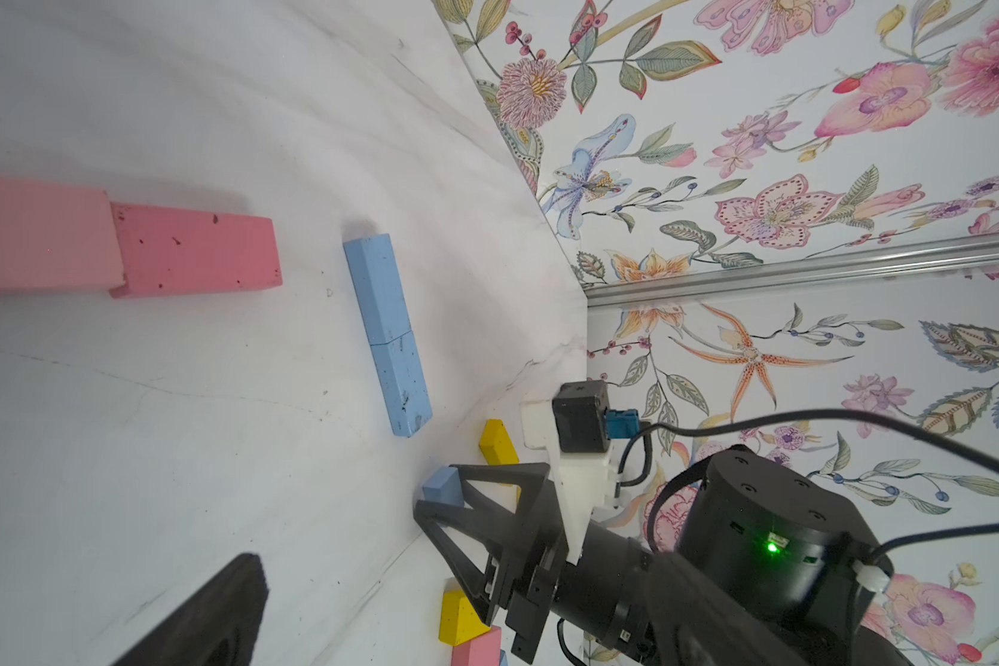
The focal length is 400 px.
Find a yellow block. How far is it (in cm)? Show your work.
Location: (461, 626)
Endpoints: (441, 602), (468, 640)
Size in pixels = √((468 - 441)² + (640 - 602)²) = 47 px
Physical size ≈ 3.4 cm
Depth = focal length × physical size / size in pixels = 400 × 3.4 / 47 = 28.9 cm
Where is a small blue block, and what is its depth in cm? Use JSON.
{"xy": [442, 486], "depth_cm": 27.8}
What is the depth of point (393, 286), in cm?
25.2
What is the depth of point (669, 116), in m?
0.496
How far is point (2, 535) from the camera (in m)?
0.116
